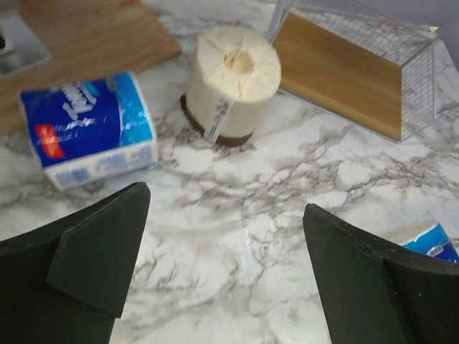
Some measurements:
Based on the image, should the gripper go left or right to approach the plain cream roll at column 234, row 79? right
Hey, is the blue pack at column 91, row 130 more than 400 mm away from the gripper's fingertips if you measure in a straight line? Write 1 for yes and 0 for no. 0
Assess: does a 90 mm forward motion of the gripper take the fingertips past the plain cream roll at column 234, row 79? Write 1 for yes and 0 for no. 0
